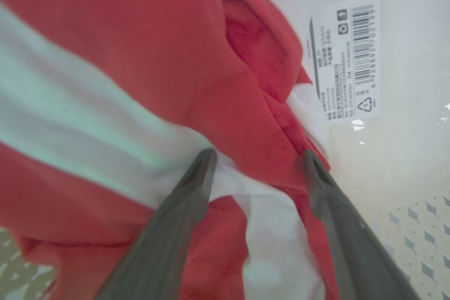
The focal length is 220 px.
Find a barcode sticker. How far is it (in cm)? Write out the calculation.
Location: (345, 23)
Opposite edges: (344, 1), (348, 120)
Apparent size = √((348 - 344)² + (120 - 1)²) = 119 px
True size ≈ 6.8 cm
Distance from the camera = focal length · true size / apparent size = 220 · 6.8 / 119 = 12.6 cm
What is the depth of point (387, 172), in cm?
14.7
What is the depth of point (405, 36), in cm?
12.7
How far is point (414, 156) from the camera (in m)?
0.15
